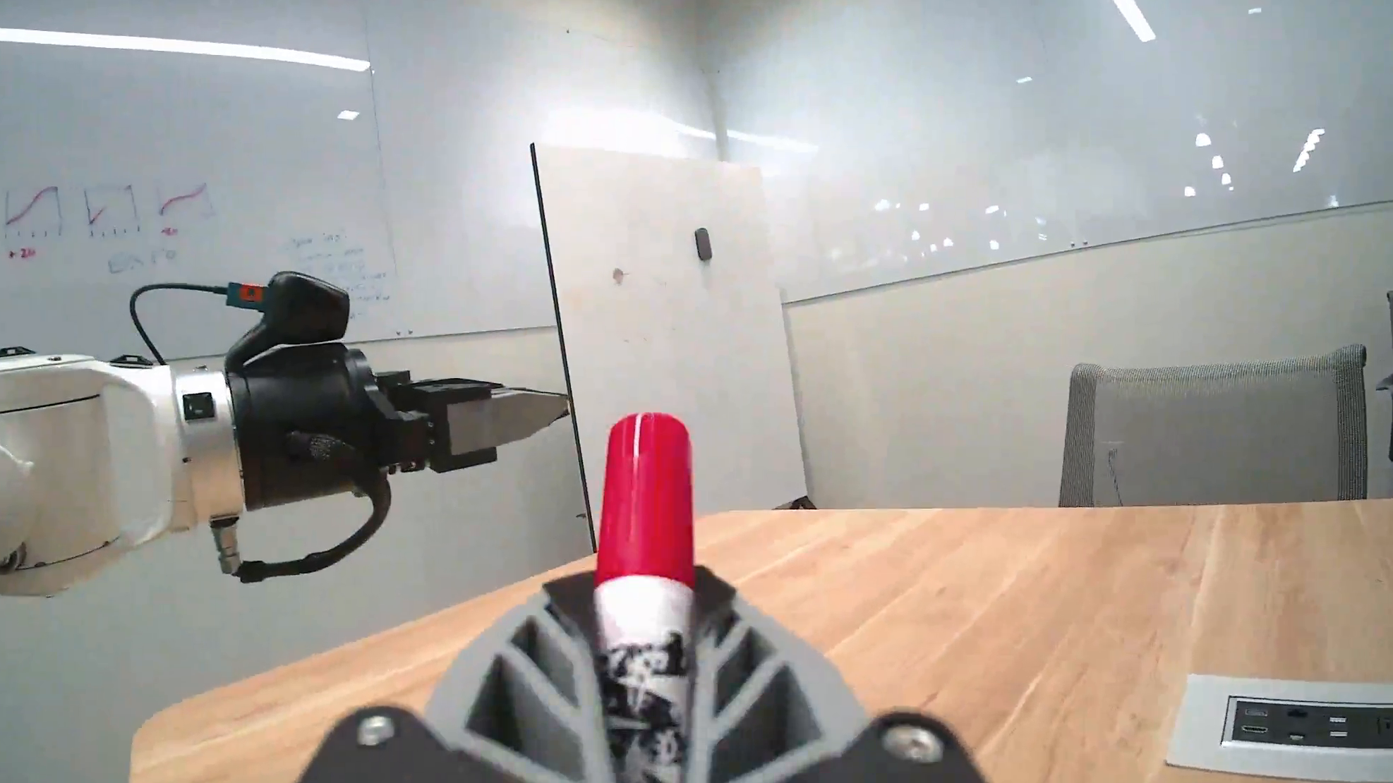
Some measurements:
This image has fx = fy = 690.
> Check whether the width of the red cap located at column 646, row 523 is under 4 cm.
Yes
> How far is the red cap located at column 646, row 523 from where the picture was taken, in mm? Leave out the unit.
129
